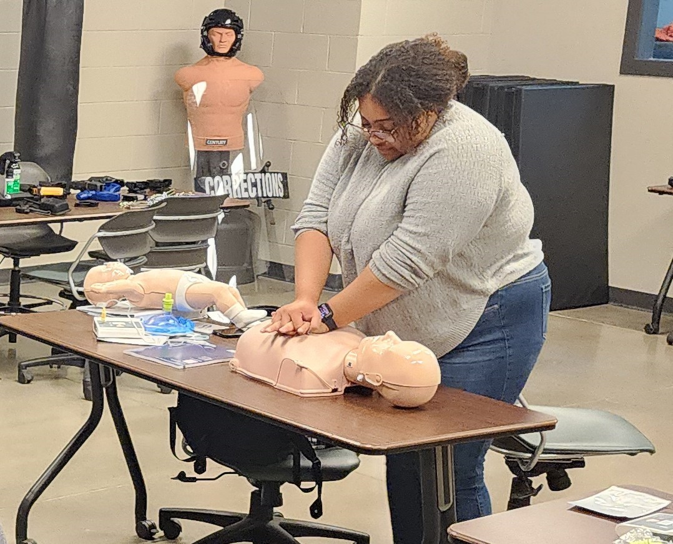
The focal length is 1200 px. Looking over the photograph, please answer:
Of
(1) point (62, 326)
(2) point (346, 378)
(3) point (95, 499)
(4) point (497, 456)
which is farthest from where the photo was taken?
(4) point (497, 456)

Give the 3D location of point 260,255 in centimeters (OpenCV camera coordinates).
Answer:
(-48, -10, 762)

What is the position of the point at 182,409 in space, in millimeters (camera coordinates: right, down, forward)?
(-381, 340, 2967)

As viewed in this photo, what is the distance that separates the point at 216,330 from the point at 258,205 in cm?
447

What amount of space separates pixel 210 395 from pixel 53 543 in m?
1.25

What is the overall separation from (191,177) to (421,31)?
1.67 meters

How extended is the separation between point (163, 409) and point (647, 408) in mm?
2042

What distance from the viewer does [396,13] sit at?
719cm

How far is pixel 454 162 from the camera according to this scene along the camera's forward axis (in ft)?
8.19

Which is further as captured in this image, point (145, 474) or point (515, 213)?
point (145, 474)

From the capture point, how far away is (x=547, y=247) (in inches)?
274

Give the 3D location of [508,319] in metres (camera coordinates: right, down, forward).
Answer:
(0.38, 0.11, 2.66)

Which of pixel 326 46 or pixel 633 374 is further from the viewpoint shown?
pixel 326 46

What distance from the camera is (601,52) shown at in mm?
7262

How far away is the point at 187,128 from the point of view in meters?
7.19

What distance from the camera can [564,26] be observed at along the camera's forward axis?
7.43 meters

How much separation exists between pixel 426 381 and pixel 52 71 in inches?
169

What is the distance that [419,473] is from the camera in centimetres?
242

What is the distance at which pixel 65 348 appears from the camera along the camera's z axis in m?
2.74

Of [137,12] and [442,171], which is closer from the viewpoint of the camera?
[442,171]

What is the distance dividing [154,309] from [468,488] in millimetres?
921

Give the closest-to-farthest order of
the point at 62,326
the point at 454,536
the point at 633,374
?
1. the point at 454,536
2. the point at 62,326
3. the point at 633,374

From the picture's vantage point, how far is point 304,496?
12.8ft
